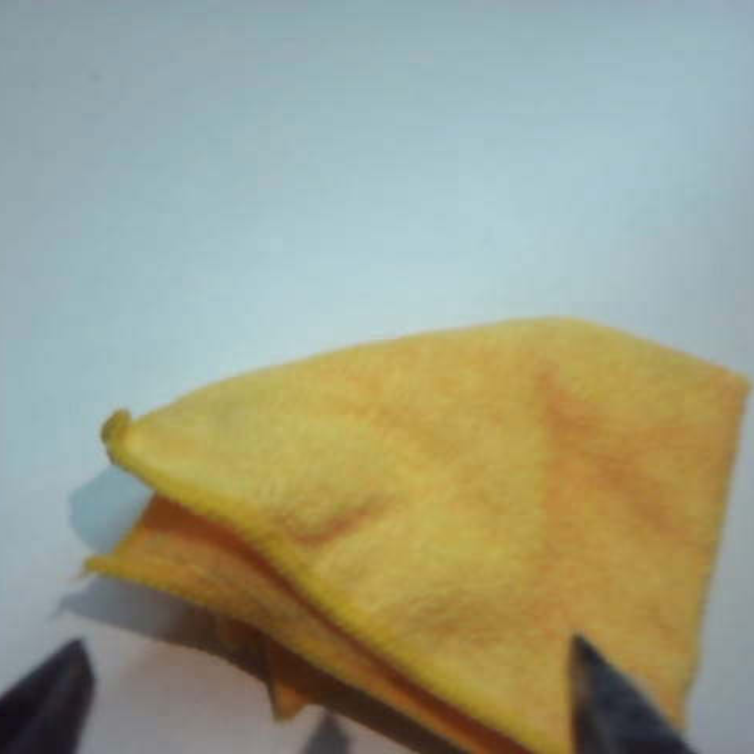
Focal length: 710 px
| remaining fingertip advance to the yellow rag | 7.0 centimeters |
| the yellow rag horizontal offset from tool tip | 1.4 centimeters to the right |
